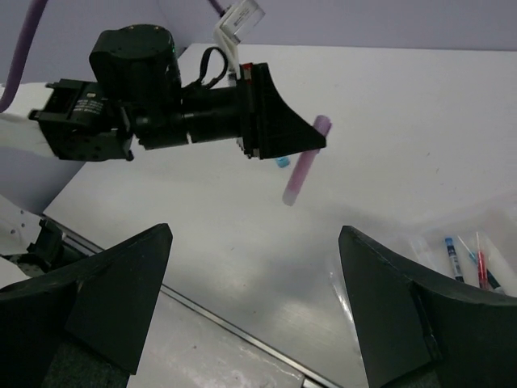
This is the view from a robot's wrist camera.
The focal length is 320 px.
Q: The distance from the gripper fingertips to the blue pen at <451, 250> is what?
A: About 40.8 centimetres
